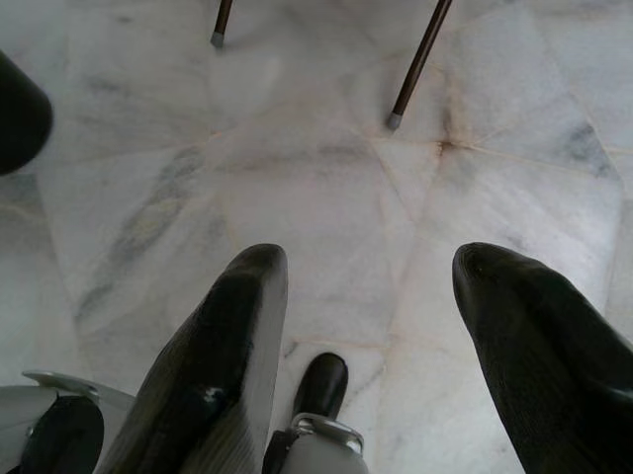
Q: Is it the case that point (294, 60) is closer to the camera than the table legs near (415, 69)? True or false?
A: False
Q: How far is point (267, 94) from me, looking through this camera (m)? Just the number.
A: 0.799
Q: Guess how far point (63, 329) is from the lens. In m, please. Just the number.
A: 0.716
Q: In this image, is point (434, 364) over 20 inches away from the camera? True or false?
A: True
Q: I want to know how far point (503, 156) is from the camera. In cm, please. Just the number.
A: 70.8
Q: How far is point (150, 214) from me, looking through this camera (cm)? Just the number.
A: 75.3
